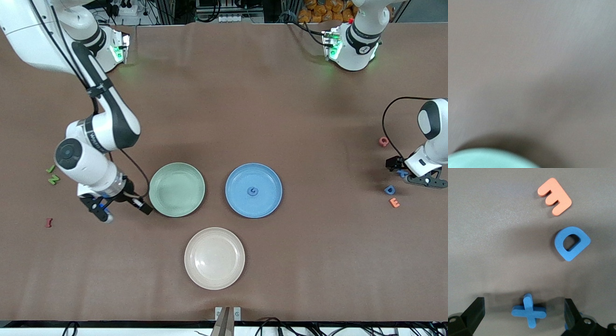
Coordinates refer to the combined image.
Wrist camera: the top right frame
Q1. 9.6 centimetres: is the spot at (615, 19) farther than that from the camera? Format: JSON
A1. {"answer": true}

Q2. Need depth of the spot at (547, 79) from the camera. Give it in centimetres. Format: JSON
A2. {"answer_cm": 17.8}

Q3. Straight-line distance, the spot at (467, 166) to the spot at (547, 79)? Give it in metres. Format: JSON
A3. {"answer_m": 0.117}

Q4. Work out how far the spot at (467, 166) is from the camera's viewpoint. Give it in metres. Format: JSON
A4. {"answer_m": 0.200}

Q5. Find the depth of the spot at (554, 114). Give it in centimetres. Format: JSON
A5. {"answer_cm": 18.2}

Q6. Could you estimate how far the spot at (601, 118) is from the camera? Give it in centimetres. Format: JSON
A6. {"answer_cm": 17.5}

